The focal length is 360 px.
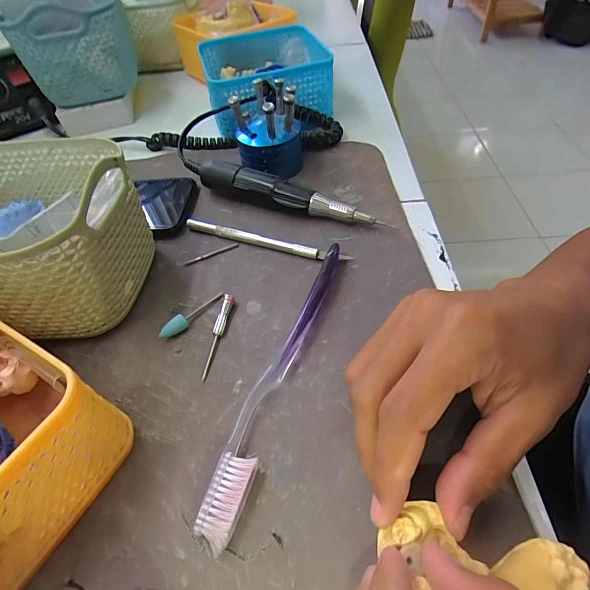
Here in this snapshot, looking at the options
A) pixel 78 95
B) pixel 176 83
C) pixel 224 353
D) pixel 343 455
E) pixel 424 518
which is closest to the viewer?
pixel 424 518

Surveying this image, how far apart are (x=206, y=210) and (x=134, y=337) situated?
14.0 cm

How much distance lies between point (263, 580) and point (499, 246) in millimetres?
1530

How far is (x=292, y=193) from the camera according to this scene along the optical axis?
294 millimetres

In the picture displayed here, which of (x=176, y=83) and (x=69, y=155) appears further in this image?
(x=176, y=83)

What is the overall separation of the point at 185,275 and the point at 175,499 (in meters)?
0.15

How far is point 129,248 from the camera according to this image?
0.767 ft

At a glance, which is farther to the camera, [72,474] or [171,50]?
[171,50]

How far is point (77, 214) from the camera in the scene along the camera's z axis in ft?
0.60

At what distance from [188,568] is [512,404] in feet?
0.51

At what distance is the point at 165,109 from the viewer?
48.8 centimetres

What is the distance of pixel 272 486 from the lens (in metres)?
0.17

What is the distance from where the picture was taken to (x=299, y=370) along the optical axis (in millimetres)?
213

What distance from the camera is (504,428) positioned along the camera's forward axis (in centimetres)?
14.7

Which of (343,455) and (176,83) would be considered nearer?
(343,455)

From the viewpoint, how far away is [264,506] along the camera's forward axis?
0.556 ft

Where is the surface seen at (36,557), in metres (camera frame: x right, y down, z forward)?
(-0.112, 0.113, 0.156)

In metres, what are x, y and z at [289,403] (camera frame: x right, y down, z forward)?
(-0.003, 0.060, 0.200)

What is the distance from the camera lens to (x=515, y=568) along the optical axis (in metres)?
0.14

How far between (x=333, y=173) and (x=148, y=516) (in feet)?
0.96

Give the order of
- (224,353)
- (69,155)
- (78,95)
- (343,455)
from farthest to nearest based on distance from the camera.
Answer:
1. (78,95)
2. (69,155)
3. (224,353)
4. (343,455)

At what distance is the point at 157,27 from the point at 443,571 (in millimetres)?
638

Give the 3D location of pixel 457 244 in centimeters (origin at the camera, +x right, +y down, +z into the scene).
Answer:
(63.3, -19.8, 140.3)
